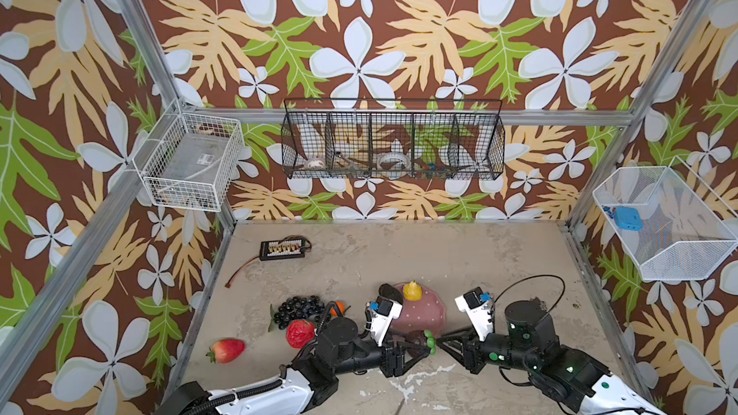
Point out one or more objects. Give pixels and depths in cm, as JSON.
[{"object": "blue object in basket", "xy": [628, 218], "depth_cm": 87.5}, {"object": "black wire basket", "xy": [329, 139], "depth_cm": 98.4}, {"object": "white mesh basket", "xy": [669, 224], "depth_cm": 84.1}, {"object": "white wire basket", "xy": [188, 160], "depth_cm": 86.3}]
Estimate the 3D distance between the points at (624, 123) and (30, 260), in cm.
129.9
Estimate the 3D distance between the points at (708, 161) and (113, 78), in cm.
122.0
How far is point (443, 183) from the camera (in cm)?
114.6
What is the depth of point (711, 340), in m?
0.73
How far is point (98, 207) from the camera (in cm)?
67.4
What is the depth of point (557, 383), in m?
0.54
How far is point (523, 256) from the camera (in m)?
1.14
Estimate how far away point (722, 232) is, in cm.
69.6
